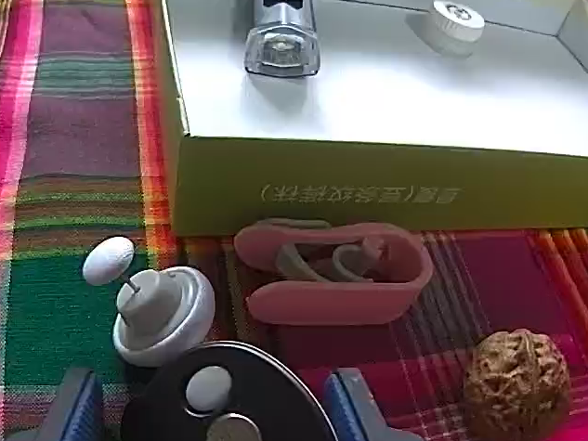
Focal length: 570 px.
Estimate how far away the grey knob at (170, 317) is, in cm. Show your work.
Real size ≈ 2.1 cm
Edge pixels: (115, 317), (213, 317)
Size in the image = 213 − 115 = 98 px
Distance from the camera = focal length × real size ÷ size in the image = 570 × 2.1 ÷ 98 = 12.2 cm
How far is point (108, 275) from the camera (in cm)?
11.6
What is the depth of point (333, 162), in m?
0.136
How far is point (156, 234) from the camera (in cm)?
15.5
